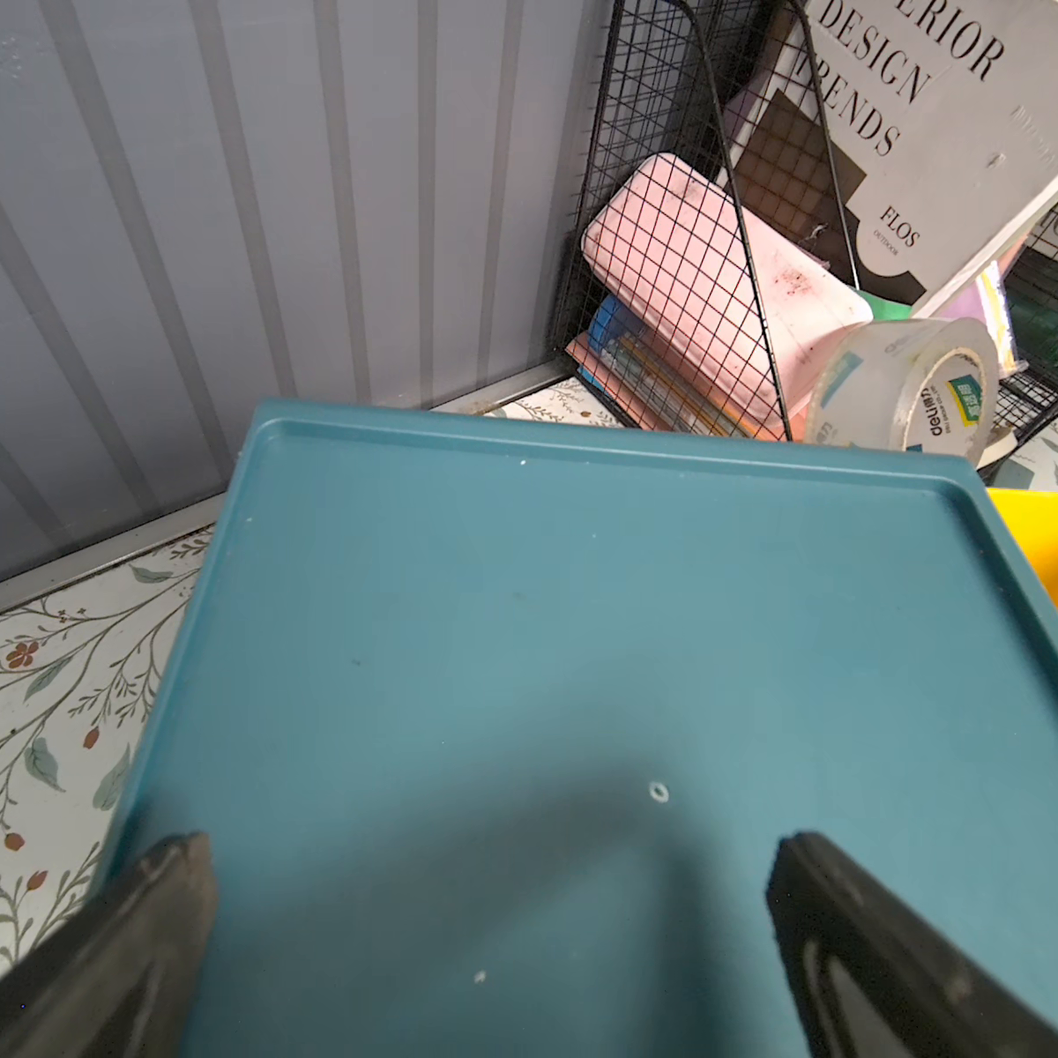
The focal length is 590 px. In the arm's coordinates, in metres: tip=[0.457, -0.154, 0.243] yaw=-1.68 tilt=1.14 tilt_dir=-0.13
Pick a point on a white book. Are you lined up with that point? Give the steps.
White book: pixel (981, 97)
Where the gripper would land, going straight down: (482, 871)
Error right in the image ≈ 0.245 m
Error up in the image ≈ 0.314 m
Image right, in the arm's axes = (cos(yaw), sin(yaw)) = (cos(-1.68), sin(-1.68)) = (-0.109, -0.994)
Image up, in the arm's axes = (-sin(yaw), cos(yaw)) = (0.994, -0.109)
Move = error right × image right + error up × image up = 0.245 × (-0.109, -0.994) + 0.314 × (0.994, -0.109) = (0.285, -0.278) m
Target = tip + move = (0.457, -0.154) + (0.285, -0.278) = (0.742, -0.432) m
Length of the move = √(0.285² + (-0.278)²) = 0.398 m
Lined up (within 0.02 m)? 0.398 ≥ 0.02, so no
